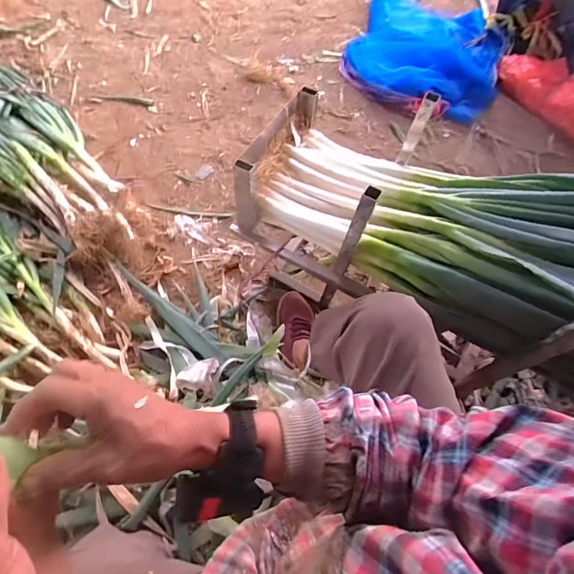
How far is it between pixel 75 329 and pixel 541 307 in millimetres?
859

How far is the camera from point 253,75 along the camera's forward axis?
4.037 feet

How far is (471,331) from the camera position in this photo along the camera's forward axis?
681mm

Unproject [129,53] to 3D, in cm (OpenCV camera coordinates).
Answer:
(-56.6, -83.6, 128.1)

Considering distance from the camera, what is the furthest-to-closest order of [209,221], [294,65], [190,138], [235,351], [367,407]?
1. [294,65]
2. [190,138]
3. [209,221]
4. [235,351]
5. [367,407]

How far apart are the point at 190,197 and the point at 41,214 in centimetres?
38.2

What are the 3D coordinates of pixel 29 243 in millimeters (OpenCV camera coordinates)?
(-632, -108, 875)

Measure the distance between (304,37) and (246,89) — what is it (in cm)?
31.2

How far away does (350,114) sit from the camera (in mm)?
1183

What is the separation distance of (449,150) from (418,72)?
0.242 m

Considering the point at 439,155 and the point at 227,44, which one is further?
the point at 227,44

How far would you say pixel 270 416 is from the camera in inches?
12.01

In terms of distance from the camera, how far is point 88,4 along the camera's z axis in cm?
139.0

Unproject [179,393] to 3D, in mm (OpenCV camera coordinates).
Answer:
(-214, 208, 733)

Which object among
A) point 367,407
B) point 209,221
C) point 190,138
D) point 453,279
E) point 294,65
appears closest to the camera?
point 367,407

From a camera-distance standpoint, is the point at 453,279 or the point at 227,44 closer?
the point at 453,279

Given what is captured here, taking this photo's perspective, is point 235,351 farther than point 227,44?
No

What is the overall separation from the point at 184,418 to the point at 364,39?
4.528 ft

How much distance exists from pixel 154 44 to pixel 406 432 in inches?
60.16

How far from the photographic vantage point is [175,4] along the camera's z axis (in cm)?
140.1

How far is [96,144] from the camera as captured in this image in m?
1.081

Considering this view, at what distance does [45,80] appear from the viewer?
117.8 cm

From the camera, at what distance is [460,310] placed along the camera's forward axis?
0.668 metres
